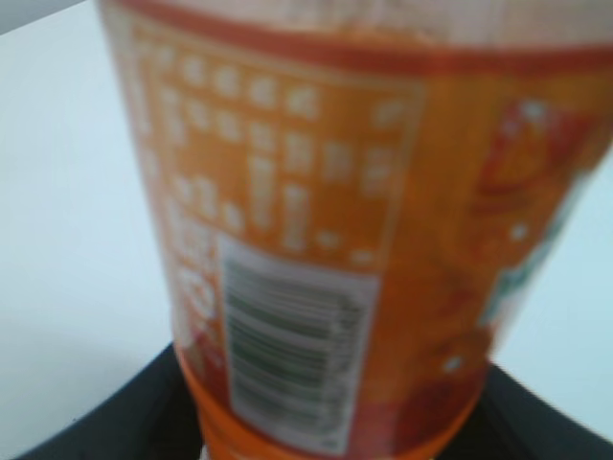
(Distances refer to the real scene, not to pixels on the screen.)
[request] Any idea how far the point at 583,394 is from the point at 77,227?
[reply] 22.2 cm
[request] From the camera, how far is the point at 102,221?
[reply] 22.2 cm
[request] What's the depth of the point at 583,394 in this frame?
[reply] 17.7 cm
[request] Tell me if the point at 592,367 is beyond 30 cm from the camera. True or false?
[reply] false
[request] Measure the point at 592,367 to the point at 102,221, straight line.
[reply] 21.9 cm
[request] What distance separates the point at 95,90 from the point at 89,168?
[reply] 7.2 cm
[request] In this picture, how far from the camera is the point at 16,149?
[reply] 24.6 cm
